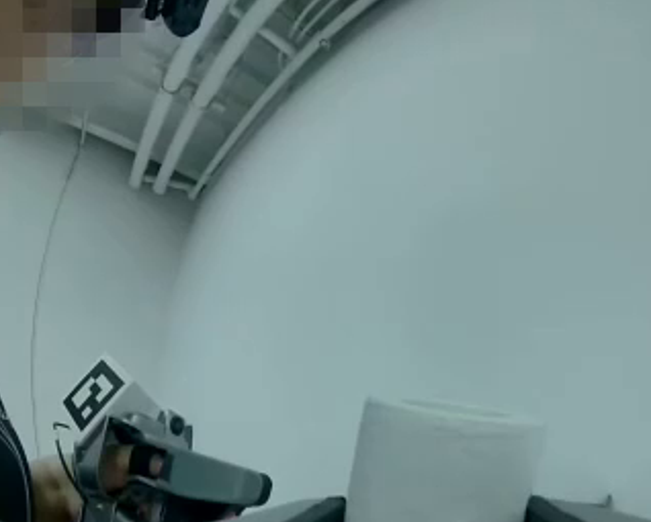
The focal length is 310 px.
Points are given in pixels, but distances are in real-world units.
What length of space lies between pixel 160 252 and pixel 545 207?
2.340m

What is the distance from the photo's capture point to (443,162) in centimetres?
45.3

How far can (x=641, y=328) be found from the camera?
0.161 m

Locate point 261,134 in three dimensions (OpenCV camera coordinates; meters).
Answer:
(-0.332, -0.625, 1.623)

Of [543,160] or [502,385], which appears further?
[543,160]

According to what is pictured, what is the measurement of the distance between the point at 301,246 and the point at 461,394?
50.2 centimetres

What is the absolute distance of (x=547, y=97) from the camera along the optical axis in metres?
0.349

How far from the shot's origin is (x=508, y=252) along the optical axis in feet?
0.986

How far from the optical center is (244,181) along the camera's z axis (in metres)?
1.447

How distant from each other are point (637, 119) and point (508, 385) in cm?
33.8

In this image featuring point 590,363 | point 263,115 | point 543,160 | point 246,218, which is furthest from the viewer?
point 263,115

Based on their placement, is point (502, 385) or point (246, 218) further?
point (246, 218)

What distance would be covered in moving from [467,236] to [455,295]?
78 millimetres

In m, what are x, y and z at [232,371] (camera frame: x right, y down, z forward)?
(-0.252, 0.271, 0.796)

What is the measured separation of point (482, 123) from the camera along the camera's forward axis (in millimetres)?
425

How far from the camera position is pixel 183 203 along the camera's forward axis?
7.893ft

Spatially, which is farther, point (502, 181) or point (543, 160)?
point (502, 181)

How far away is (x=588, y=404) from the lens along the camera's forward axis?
0.170 metres

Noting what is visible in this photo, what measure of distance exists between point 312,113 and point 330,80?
156mm

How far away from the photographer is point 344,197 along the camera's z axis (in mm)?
646

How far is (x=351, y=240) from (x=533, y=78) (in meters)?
0.390

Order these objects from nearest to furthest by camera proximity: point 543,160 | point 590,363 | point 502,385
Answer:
point 590,363 < point 502,385 < point 543,160

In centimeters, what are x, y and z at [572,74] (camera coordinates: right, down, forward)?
(30.5, -28.8, 33.2)
